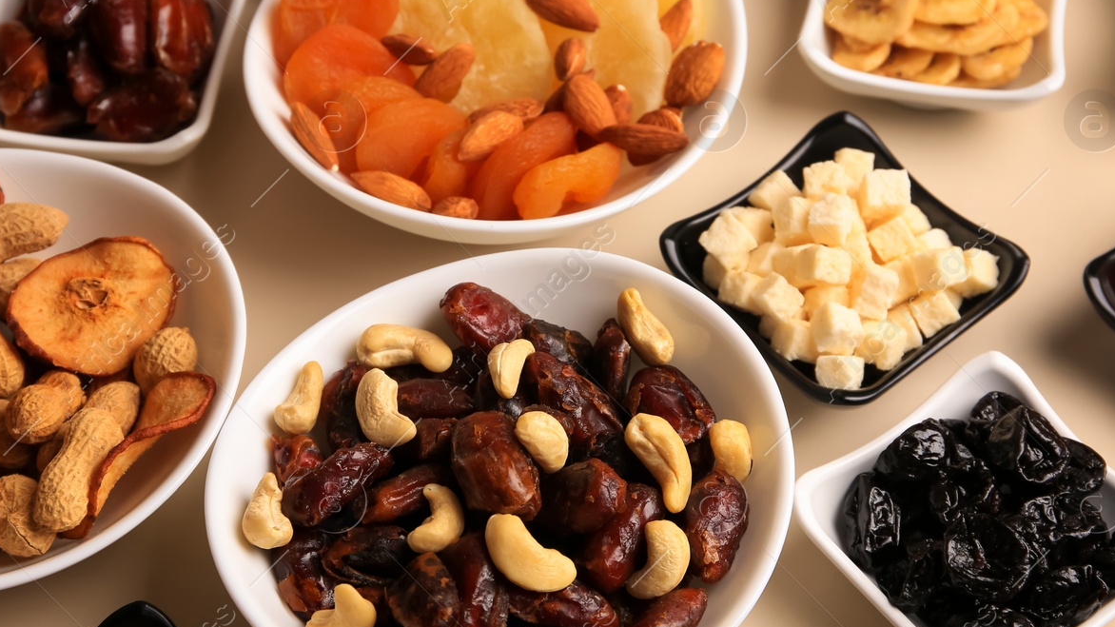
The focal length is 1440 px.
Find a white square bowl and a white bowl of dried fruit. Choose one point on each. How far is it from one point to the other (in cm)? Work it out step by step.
White square bowl: at (959, 402), depth ≈ 45.1 cm
White bowl of dried fruit: at (501, 48), depth ≈ 48.7 cm
Difference across the image ≈ 18.7 cm
Depth difference = 48.7 − 45.1 = 3.6 cm
Total distance = √(difference across the image² + depth difference²) = √(18.7² + 3.6²) = 19.0 cm
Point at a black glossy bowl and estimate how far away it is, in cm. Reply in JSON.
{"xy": [926, 200], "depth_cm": 48.7}
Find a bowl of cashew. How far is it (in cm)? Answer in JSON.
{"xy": [506, 532], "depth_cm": 37.5}
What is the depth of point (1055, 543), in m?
0.421
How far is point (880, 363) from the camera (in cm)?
45.3
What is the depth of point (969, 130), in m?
0.537
